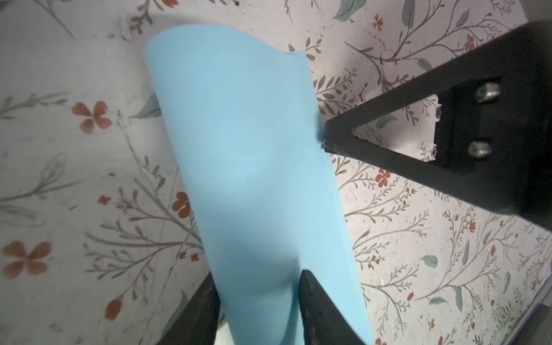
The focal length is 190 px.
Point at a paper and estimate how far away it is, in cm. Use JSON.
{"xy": [234, 90], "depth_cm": 9.6}
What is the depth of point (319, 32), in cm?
11.7
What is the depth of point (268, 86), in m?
0.10
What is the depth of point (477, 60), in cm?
7.5
